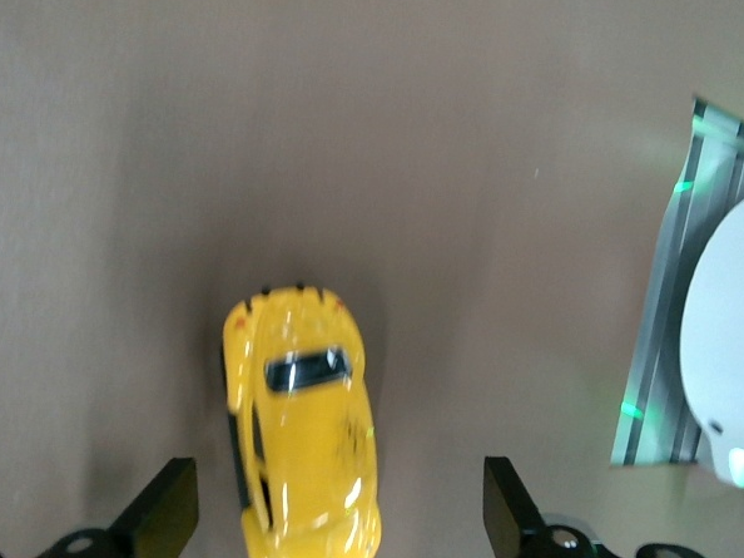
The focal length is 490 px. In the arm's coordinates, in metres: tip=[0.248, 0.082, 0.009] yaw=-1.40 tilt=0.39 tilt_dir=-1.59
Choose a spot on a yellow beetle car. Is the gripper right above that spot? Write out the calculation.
Yellow beetle car: pixel (302, 434)
Where the gripper would land: (341, 466)
Gap right in the image ≈ -0.017 m
Gap up in the image ≈ 0.022 m
Image right, in the arm's axes = (cos(yaw), sin(yaw)) = (cos(-1.40), sin(-1.40)) = (0.170, -0.985)
Image up, in the arm's axes = (-sin(yaw), cos(yaw)) = (0.985, 0.170)
Move = gap right × image right + gap up × image up = -0.017 × (0.170, -0.985) + 0.022 × (0.985, 0.170) = (0.019, 0.020) m
Goal = tip + move = (0.248, 0.082) + (0.019, 0.020) = (0.267, 0.102) m
Distance to move = √(0.019² + 0.020²) = 0.028 m
Lined up (within 0.02 m)? 0.028 ≥ 0.02, so no
